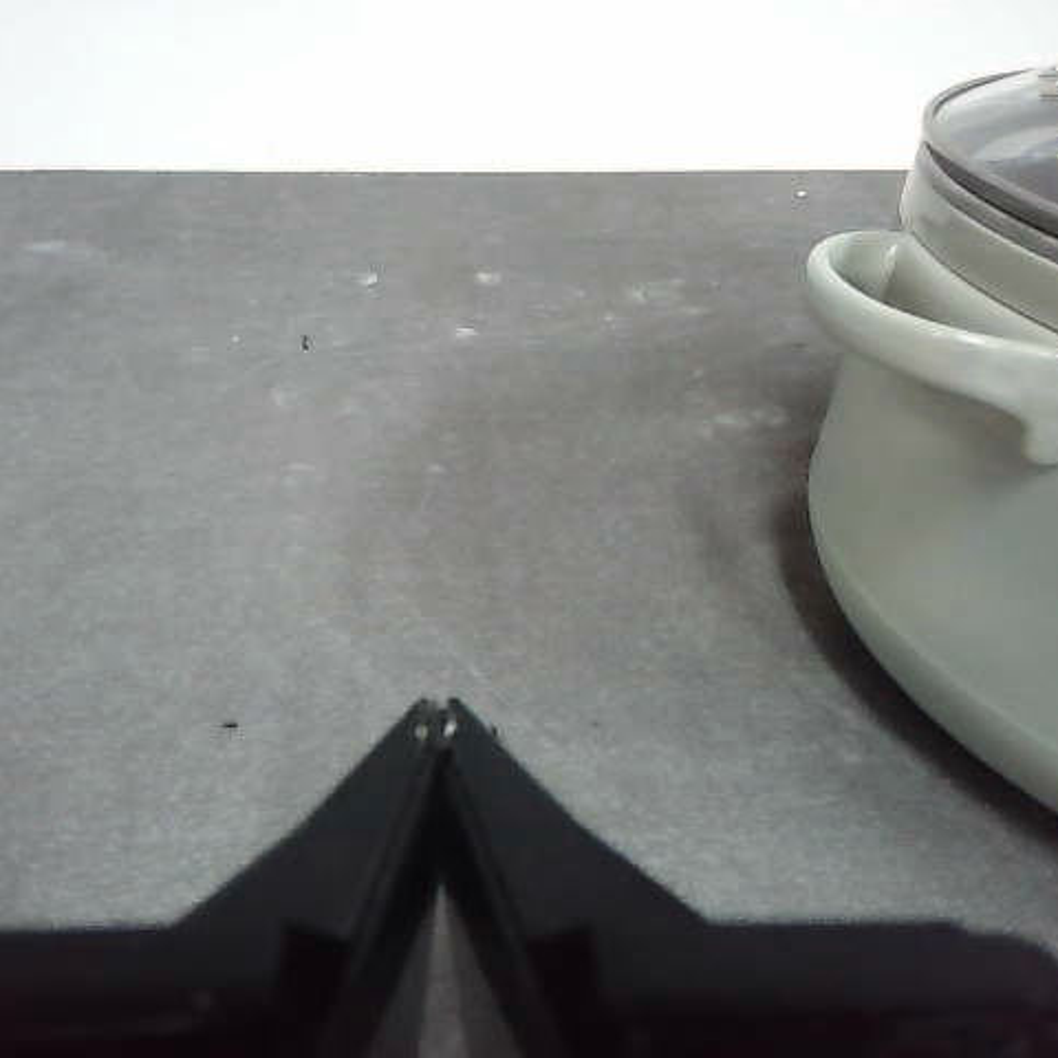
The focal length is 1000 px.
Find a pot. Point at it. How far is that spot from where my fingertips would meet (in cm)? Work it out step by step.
Where the fingertips would meet: pixel (436, 732), depth ≈ 13.3 cm
Pot: pixel (981, 441), depth ≈ 21.8 cm
Forward = object depth - fingertip depth = 21.8 - 13.3 = 8.5 cm
Right of the fingertips ≈ 11.8 cm
Down from the fingertips ≈ -4.6 cm
Straight-line distance = √(forward² + right² + down²) = √(8.5² + 11.8² + (-4.6)²) = 15.3 cm
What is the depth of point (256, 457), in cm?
39.0
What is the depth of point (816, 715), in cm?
28.1
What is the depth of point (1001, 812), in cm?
25.4
